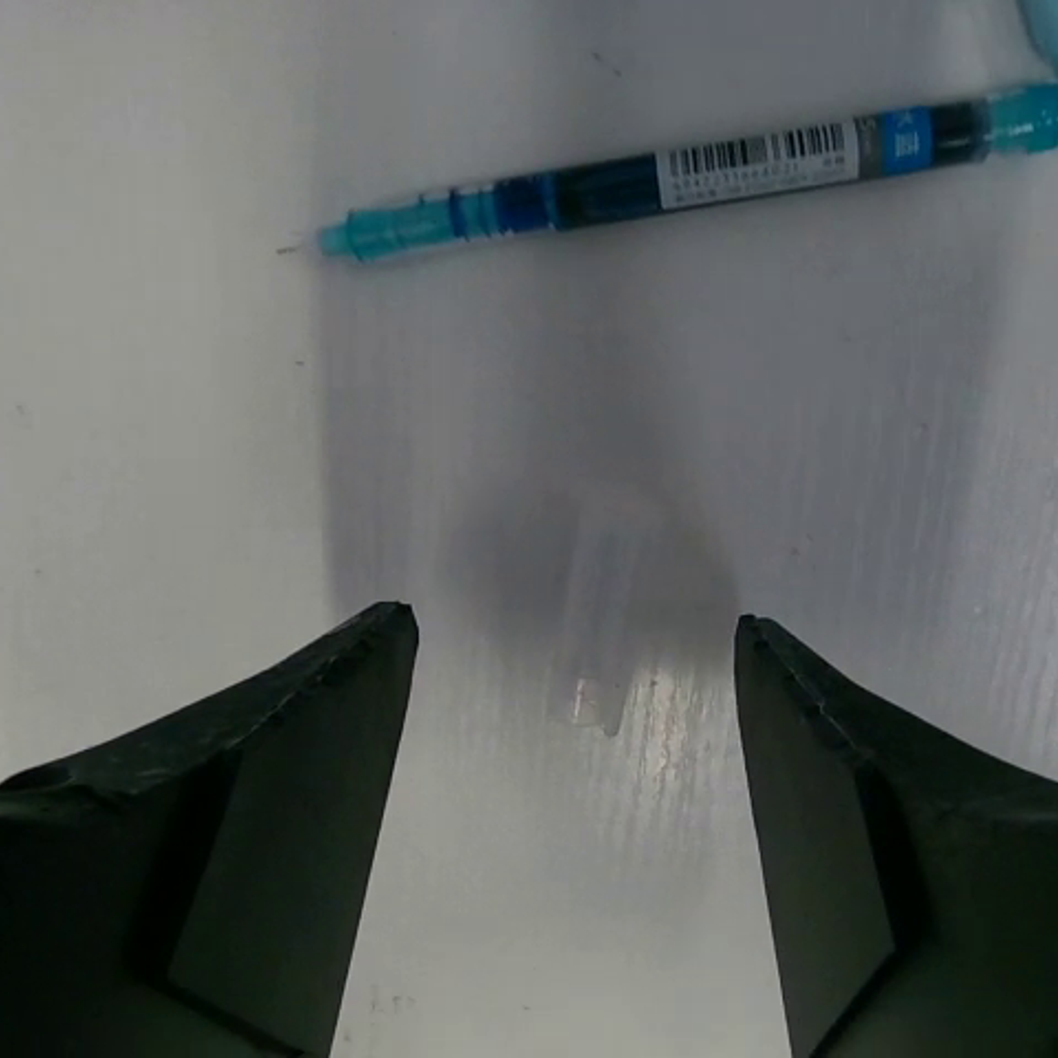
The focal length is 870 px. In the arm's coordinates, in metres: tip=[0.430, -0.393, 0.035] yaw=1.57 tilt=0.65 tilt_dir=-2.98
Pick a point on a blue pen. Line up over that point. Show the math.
Blue pen: pixel (1028, 120)
Where the gripper would land: (579, 612)
Gap right in the picture: about 0.068 m
Gap up in the picture: about 0.081 m
Picture right, in the arm's axes = (cos(yaw), sin(yaw)) = (cos(1.57), sin(1.57)) = (0.001, 1.000)
Picture up, in the arm's axes = (-sin(yaw), cos(yaw)) = (-1.000, 0.001)
Move = gap right * picture right + gap up * picture up = 0.068 * (0.001, 1.000) + 0.081 * (-1.000, 0.001) = (-0.081, 0.068) m
Goal = tip + move = (0.430, -0.393) + (-0.081, 0.068) = (0.349, -0.325) m
Length of the move = sqrt((-0.081)^2 + 0.068^2) = 0.106 m
Lined up to begin with (within 0.02 m)? 0.106 >= 0.02, so no
